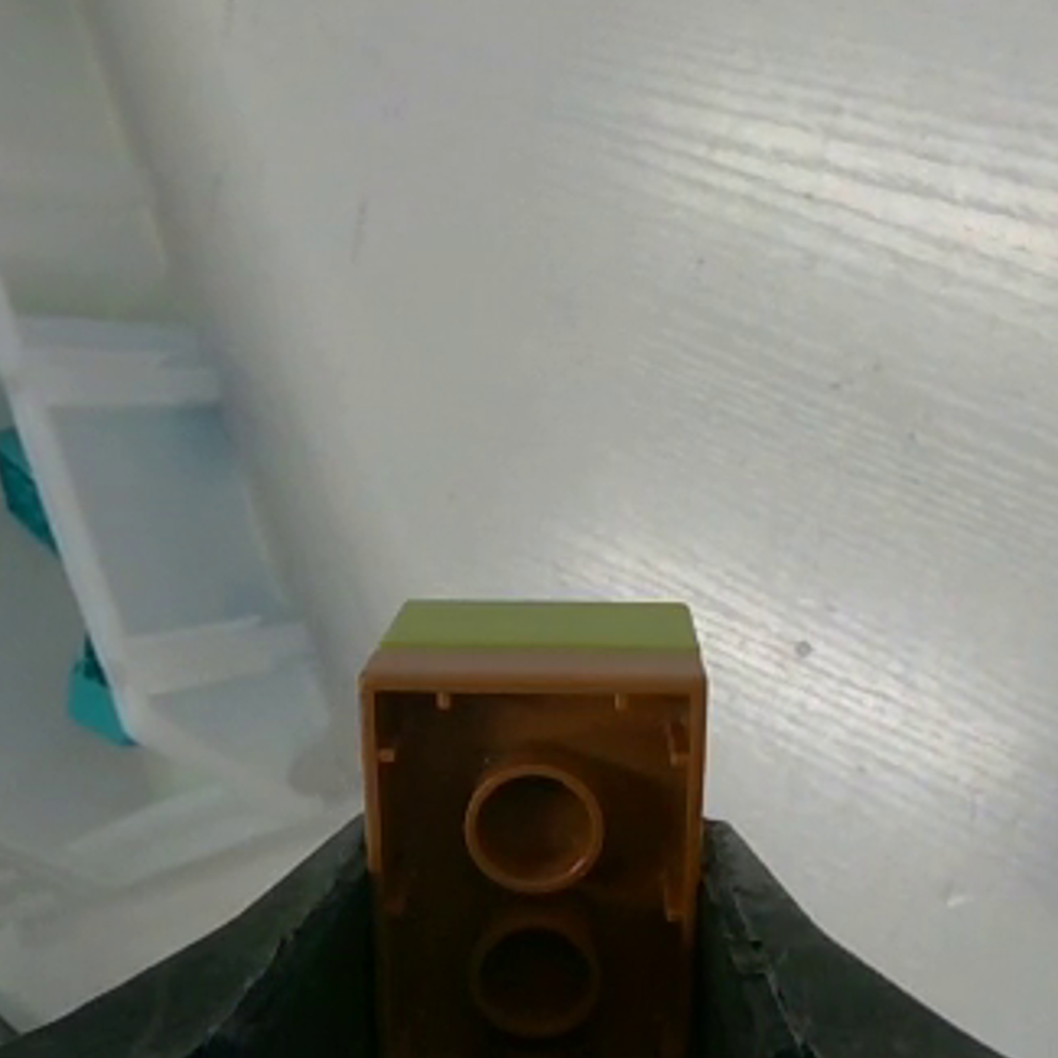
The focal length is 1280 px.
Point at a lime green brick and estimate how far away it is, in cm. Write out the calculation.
Pixel: (428, 626)
Endpoints: (392, 626), (691, 626)
Size in pixels = 691 - 392 = 299 px
Actual size ≈ 3.2 cm
Depth = focal length · actual size / size in pixels = 1280 · 3.2 / 299 = 13.7 cm
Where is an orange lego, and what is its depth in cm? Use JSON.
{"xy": [532, 727], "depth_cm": 12.3}
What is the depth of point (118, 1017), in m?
0.088
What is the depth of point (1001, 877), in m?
0.305
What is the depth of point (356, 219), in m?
0.377
